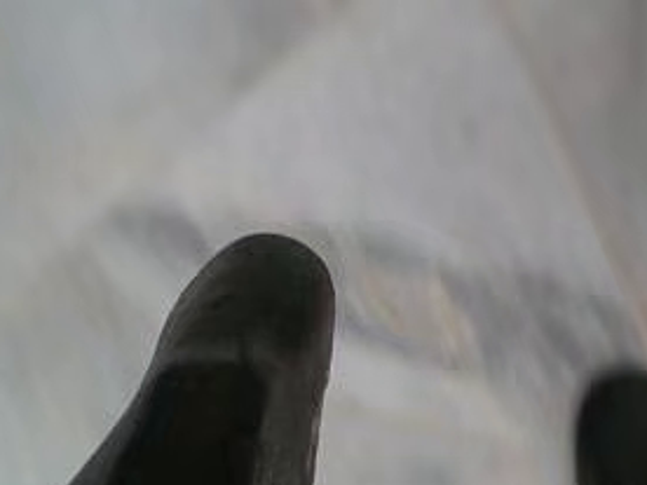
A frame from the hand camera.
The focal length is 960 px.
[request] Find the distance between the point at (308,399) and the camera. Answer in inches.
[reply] about 3.8 in
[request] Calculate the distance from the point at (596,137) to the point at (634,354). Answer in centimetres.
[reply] about 15.4 cm
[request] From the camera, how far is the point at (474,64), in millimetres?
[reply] about 674 mm
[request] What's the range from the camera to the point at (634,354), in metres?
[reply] about 0.627 m
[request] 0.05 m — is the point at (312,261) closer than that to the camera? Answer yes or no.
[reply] no
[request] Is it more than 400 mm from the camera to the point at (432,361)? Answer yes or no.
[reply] yes
